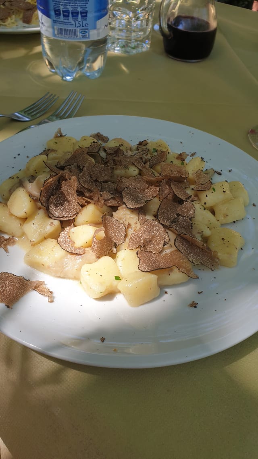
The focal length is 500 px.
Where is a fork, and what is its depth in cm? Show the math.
Position in the image: (63, 109)
Opposite edges: (17, 133), (84, 96)
Size in pixels = sqrt((84 - 17)^2 + (133 - 96)^2) = 77 px
Real size ≈ 8.6 cm
Distance from the camera = focal length * real size / size in pixels = 500 * 8.6 / 77 = 55.8 cm
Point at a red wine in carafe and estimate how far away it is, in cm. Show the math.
Position in the image: (189, 38)
Opposite edges: (163, 40), (215, 36)
Size in pixels = sqrt((215 - 163)^2 + (40 - 36)^2) = 52 px
Real size ≈ 6.7 cm
Distance from the camera = focal length * real size / size in pixels = 500 * 6.7 / 52 = 64.4 cm
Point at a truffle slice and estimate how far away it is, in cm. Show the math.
Position in the image: (165, 262)
Opposite edges: (138, 258), (191, 266)
Size in pixels = sqrt((191 - 138)^2 + (266 - 258)^2) = 54 px
Real size ≈ 4.2 cm
Distance from the camera = focal length * real size / size in pixels = 500 * 4.2 / 54 = 38.9 cm
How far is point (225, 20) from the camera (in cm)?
76.8
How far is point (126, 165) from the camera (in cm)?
45.8
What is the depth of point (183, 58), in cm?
68.4
